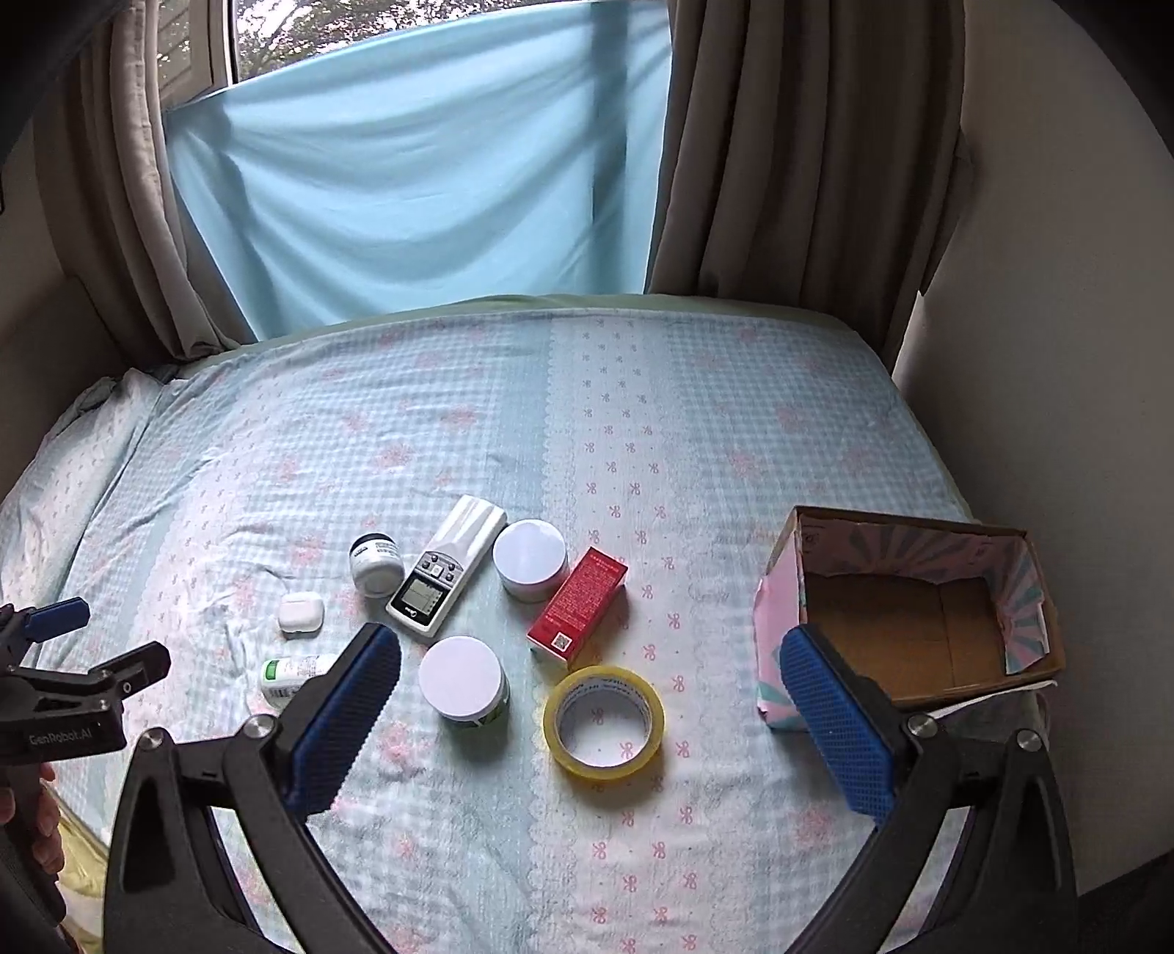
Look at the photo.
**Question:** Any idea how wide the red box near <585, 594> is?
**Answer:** Roughly 4.4 centimeters

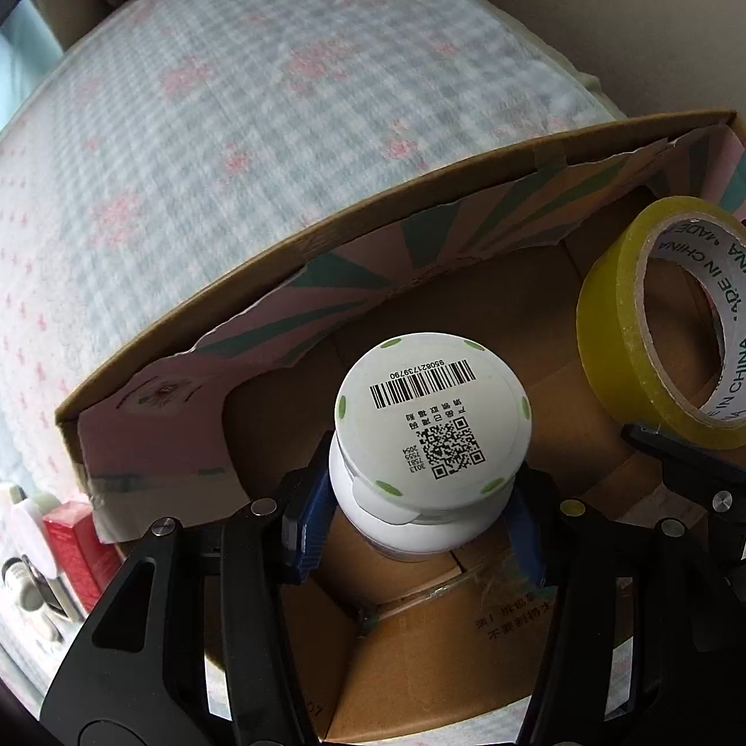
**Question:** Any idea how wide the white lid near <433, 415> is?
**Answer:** Roughly 3.8 centimeters

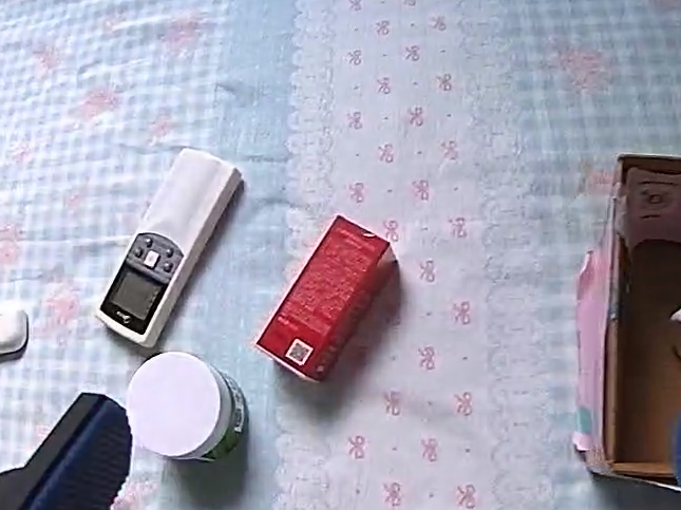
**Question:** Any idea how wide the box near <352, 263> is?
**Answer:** Roughly 4.9 centimeters

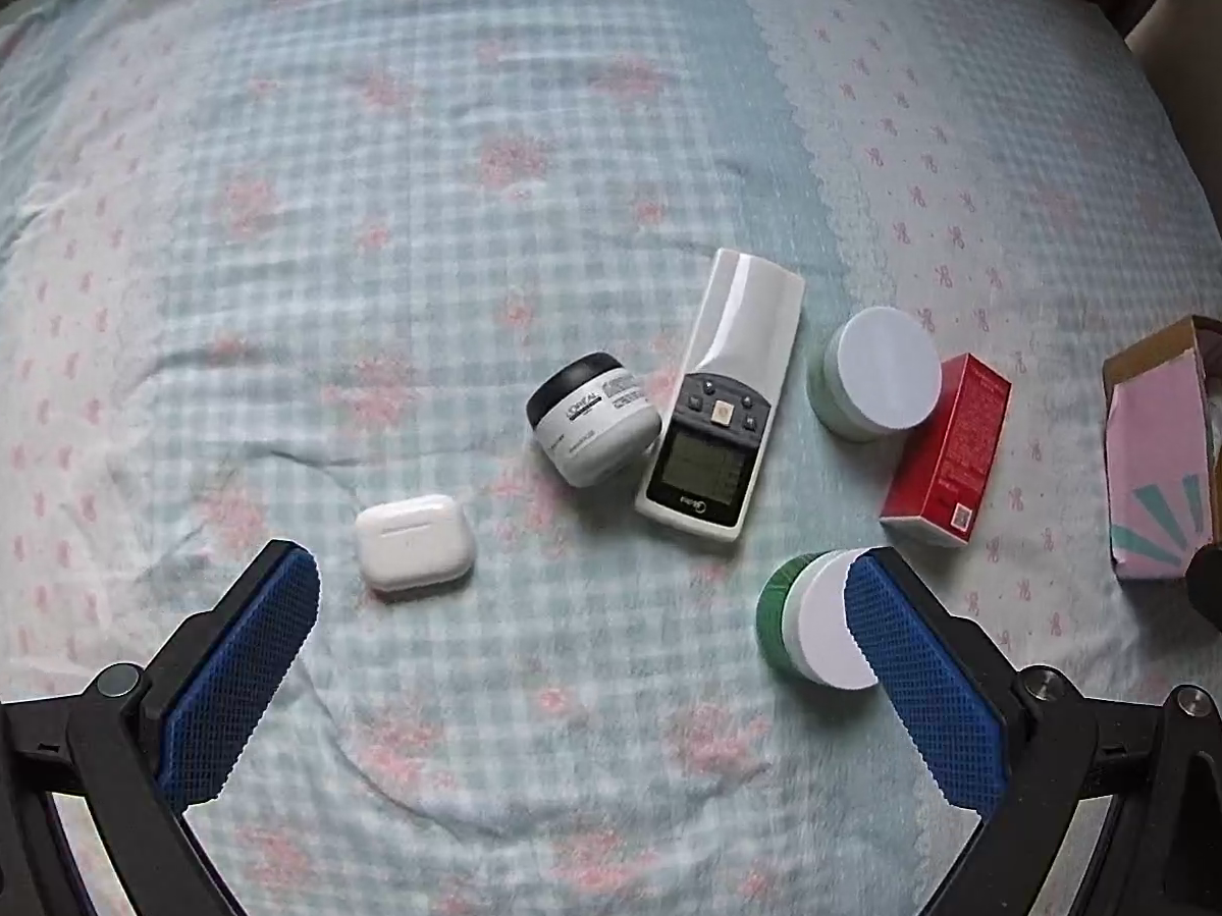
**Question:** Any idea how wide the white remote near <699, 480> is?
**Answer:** Roughly 5.6 centimeters

